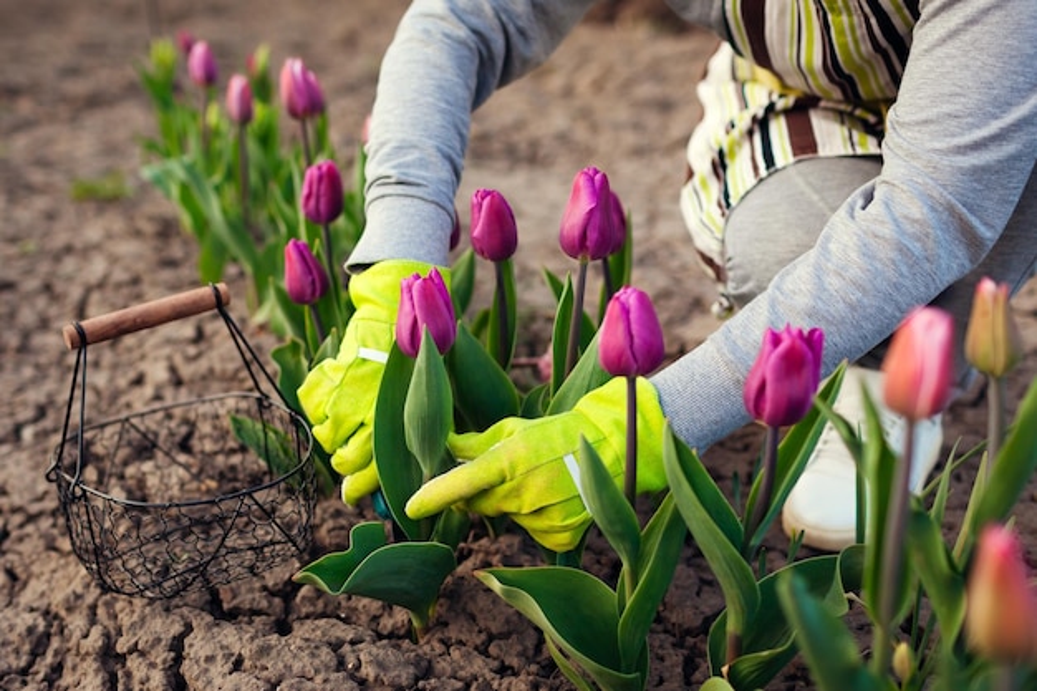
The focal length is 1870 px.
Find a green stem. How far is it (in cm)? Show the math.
Pixel: (892, 555)
Endpoints: (878, 671), (908, 420)
Size in the image = sqrt((908 - 878)**2 + (671 - 420)**2) = 253 px
Real size ~ 14.4 cm
Depth = focal length * real size / size in the image = 1870 * 14.4 / 253 = 106.4 cm
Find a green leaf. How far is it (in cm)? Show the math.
Pixel: (713, 532)
Endpoints: (668, 428), (746, 632)
Size in the image = sqrt((746 - 668)**2 + (632 - 428)**2) = 218 px
Real size ~ 13.6 cm
Depth = focal length * real size / size in the image = 1870 * 13.6 / 218 = 116.7 cm
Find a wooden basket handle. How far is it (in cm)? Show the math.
Pixel: (146, 315)
Endpoints: (65, 338), (227, 292)
Size in the image = sqrt((227 - 65)**2 + (338 - 292)**2) = 168 px
Real size ~ 12.4 cm
Depth = focal length * real size / size in the image = 1870 * 12.4 / 168 = 138.0 cm
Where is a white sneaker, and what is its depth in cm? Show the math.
Pixel: (839, 466)
Endpoints: (794, 536), (892, 411)
Size in the image = sqrt((892 - 794)**2 + (536 - 411)**2) = 159 px
Real size ~ 13.0 cm
Depth = focal length * real size / size in the image = 1870 * 13.0 / 159 = 152.9 cm
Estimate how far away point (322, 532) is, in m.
1.54
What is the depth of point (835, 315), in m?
1.29
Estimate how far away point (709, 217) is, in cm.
172.0
